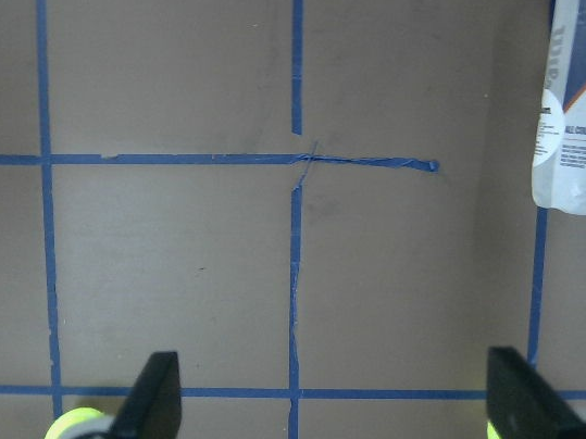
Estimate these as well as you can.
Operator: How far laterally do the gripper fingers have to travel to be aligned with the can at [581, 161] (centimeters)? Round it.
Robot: About 22 cm to the right.
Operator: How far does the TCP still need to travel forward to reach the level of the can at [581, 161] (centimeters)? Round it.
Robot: 27 cm or so.
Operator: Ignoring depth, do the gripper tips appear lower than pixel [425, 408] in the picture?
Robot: No.
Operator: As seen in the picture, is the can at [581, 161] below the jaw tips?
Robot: No.
